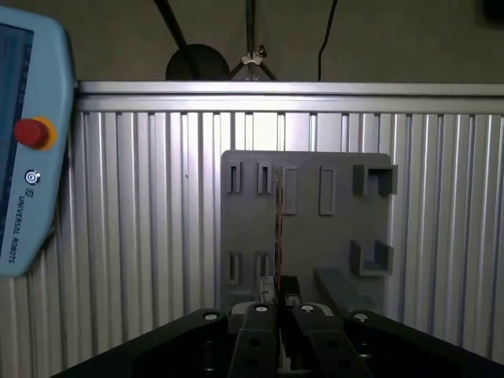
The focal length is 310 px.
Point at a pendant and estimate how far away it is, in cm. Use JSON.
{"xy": [24, 157], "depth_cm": 33.8}
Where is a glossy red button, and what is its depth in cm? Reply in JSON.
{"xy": [31, 132], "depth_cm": 31.8}
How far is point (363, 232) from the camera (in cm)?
38.3
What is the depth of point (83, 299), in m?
0.39
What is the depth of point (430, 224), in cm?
39.0
